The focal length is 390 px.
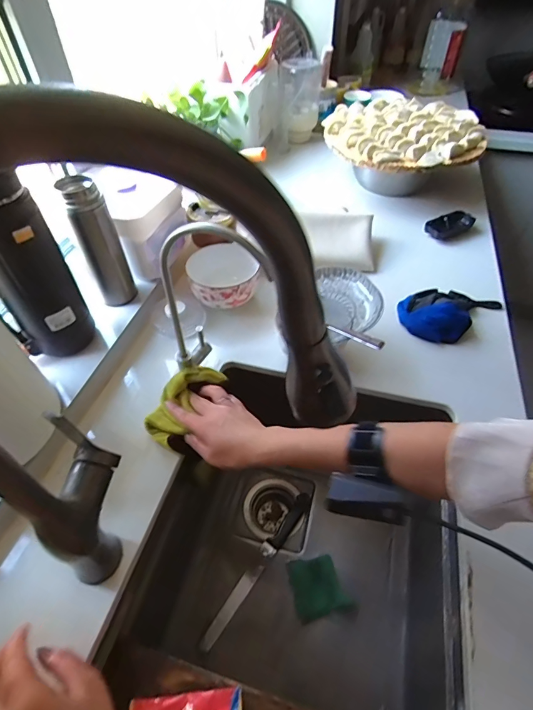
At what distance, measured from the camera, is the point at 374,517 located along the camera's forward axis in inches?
14.01

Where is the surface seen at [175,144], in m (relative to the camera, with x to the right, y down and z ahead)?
(-0.033, -0.076, 0.139)

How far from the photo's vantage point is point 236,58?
42.63 inches

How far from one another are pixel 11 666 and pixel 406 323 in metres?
0.62

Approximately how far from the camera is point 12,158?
12.9 centimetres

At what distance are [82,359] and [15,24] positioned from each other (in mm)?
447

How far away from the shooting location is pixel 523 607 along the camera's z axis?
36.2 cm

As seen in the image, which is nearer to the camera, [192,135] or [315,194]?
[192,135]

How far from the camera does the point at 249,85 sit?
924 millimetres

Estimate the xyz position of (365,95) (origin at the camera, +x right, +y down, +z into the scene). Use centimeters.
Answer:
(30.5, -80.0, 118.7)

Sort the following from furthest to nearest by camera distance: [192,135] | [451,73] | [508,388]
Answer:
[451,73], [508,388], [192,135]

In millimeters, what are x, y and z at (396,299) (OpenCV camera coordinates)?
(275, -118, 812)

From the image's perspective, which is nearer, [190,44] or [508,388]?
[508,388]

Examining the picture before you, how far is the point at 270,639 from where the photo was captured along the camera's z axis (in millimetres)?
825

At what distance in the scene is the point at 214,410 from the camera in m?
0.49

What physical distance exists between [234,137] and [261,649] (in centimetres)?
120.2

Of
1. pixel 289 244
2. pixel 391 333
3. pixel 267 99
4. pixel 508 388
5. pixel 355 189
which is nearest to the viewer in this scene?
pixel 289 244

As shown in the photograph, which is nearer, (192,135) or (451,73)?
(192,135)

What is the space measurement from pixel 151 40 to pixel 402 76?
1.09 meters

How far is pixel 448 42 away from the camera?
4.605 ft

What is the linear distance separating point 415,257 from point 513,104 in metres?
1.36

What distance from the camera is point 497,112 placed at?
1.65m

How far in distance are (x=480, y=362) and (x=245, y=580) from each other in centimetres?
51.2
